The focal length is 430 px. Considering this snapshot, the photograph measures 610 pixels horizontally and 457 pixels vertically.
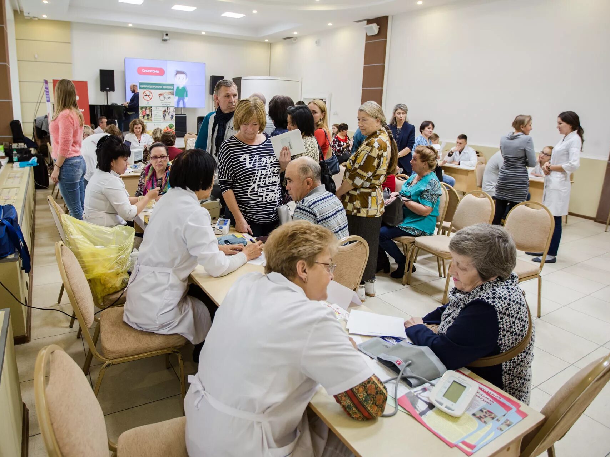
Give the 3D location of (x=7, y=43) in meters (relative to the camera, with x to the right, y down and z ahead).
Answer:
(-4.64, -2.89, 6.66)

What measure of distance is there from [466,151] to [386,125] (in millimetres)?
4496

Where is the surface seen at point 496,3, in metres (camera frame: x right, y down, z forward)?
(3.35, -3.94, 7.50)

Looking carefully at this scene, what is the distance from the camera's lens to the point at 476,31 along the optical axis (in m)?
7.87

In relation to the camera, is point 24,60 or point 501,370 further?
point 24,60

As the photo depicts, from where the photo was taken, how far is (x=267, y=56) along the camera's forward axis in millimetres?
13681

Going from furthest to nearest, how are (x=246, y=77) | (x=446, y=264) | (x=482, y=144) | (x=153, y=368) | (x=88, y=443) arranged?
1. (x=246, y=77)
2. (x=482, y=144)
3. (x=446, y=264)
4. (x=153, y=368)
5. (x=88, y=443)

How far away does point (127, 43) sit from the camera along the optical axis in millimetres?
11435

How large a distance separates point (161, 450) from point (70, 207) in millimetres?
3959

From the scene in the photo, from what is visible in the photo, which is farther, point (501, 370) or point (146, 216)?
point (146, 216)

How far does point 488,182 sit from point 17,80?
10.5 meters

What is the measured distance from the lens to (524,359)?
1611mm

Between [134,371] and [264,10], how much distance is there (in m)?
9.02

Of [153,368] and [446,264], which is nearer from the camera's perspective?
[153,368]

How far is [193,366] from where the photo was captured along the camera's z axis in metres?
2.66

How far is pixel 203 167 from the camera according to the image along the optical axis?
2.14m

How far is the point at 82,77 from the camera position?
11.0 m

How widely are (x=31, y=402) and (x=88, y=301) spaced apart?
2.54 ft

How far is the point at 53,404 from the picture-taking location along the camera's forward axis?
3.32 ft

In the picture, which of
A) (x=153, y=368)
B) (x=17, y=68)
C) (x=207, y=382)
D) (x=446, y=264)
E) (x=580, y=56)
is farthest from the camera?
(x=17, y=68)

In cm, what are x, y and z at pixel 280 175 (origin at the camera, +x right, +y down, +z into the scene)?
(-19, -42, 335)

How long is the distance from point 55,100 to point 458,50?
7038 mm

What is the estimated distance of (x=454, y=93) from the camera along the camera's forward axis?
27.5ft
